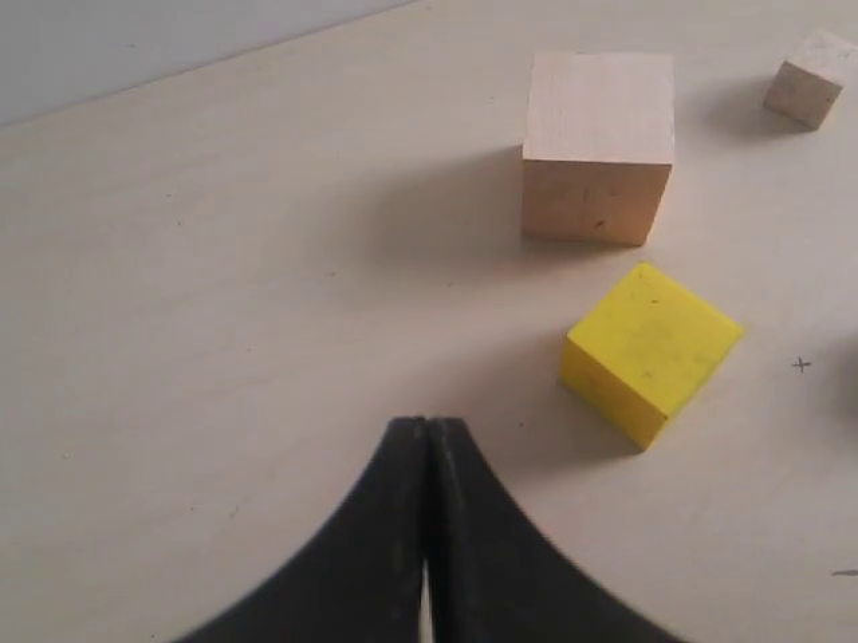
1. Explaining to a person looking back at the camera: is the largest pale wood cube @ [599, 146] on their left or right relative to the smallest pale cube @ [814, 79]?
right
2. Suppose a sheet of paper hides the photo's right half. Would most of the smallest pale cube @ [814, 79] be hidden?
yes
3. Suppose the gripper picks items starting from the bottom of the frame and working up. Which of the yellow cube @ [653, 348] or the largest pale wood cube @ [599, 146] does it pick first?
the yellow cube
4. Measured horizontally, which side edge of the photo is a longer distance from the largest pale wood cube @ [599, 146]: left or right?
left
5. Is the right half of the image free of the yellow cube @ [653, 348]?
no
6. Would a gripper nudging the yellow cube @ [653, 348] straight to the image's closest side edge push it right or left?
right
